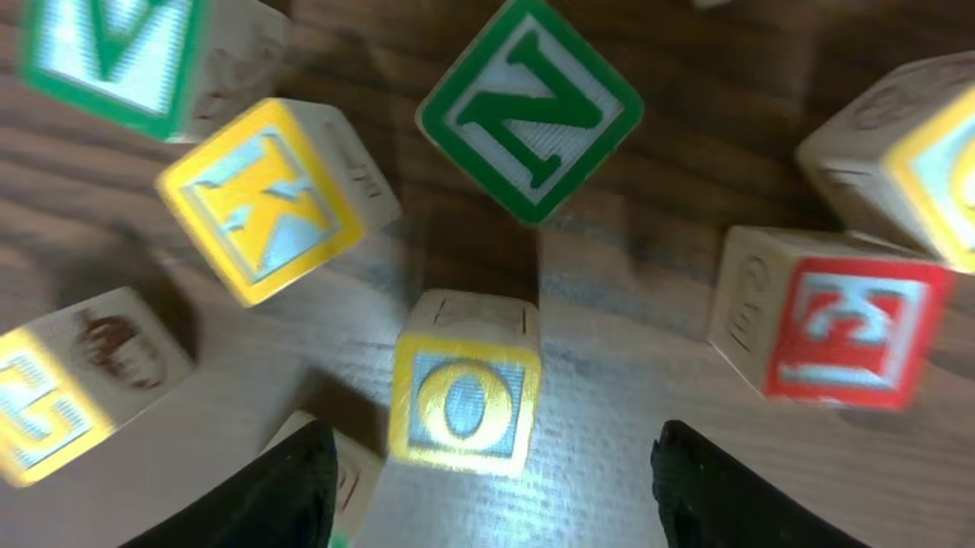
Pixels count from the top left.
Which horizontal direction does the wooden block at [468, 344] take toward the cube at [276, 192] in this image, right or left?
left

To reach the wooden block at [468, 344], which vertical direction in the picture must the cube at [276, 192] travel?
down

